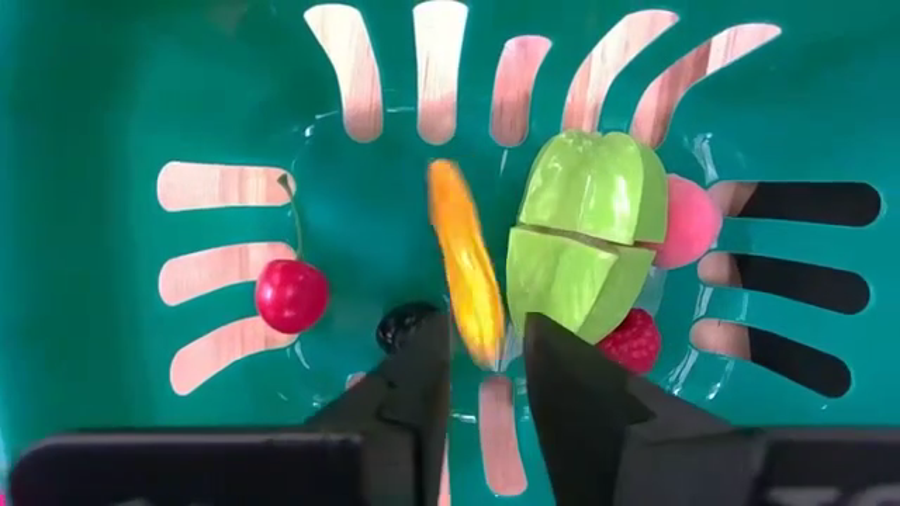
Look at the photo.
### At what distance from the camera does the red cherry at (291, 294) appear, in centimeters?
15.3 centimeters

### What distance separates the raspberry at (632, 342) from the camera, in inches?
6.3 inches

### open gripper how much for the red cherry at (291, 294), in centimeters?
2.5 centimeters

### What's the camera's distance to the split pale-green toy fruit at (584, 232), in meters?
0.133 meters

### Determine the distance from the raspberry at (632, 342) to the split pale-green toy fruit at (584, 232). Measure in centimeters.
5.3 centimeters

